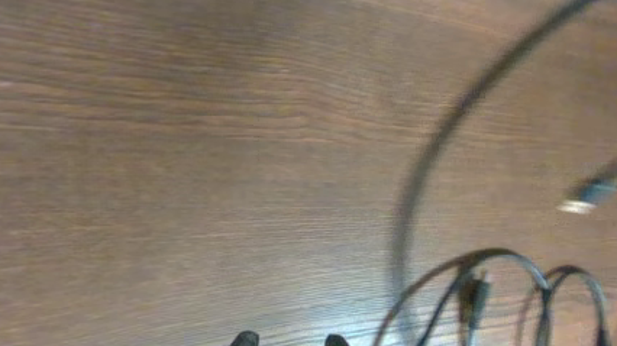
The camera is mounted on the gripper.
how far away is pixel (x=530, y=186) from the camera in this shot
Answer in centimetres. Answer: 47.1 cm
For my depth test, please say which of pixel (x=446, y=28) and pixel (x=128, y=128) is the farther object. Answer: Pixel (x=446, y=28)
Which is at a greater distance from the camera, pixel (x=5, y=109) or pixel (x=275, y=120)? Answer: Pixel (x=275, y=120)
Work out how far pixel (x=203, y=326) is from the camera's viewpoint. Answer in centimetres. Answer: 28.5 cm
i need the depth for pixel (x=21, y=246)
Answer in centimetres. Answer: 23.6 cm
Measure pixel (x=275, y=120) to pixel (x=446, y=28), straight line. Answer in centimetres. Answer: 19.2 cm
